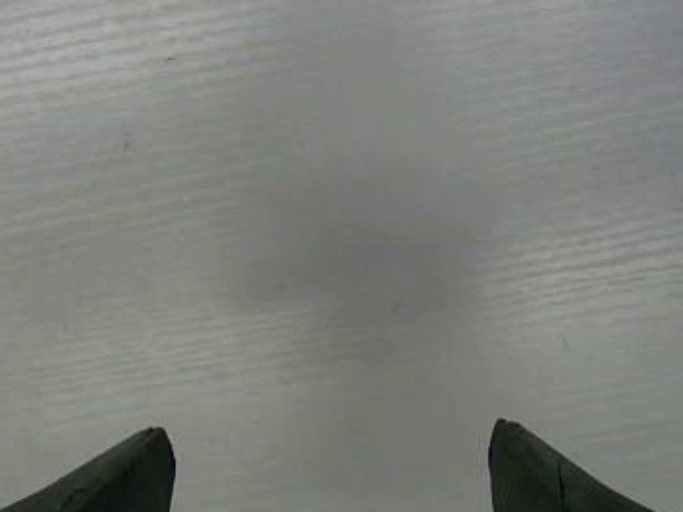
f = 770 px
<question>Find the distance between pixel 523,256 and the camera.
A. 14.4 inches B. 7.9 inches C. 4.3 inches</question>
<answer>B</answer>
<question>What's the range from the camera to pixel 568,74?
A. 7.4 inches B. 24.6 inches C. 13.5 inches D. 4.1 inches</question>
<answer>A</answer>
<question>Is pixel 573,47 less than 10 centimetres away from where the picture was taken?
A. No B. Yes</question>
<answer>A</answer>
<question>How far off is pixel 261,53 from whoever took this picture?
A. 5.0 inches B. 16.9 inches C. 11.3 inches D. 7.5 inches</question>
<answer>D</answer>
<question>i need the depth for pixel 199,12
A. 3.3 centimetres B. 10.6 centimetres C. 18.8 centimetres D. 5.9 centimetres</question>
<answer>C</answer>
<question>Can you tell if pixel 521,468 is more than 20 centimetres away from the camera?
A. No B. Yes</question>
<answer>A</answer>
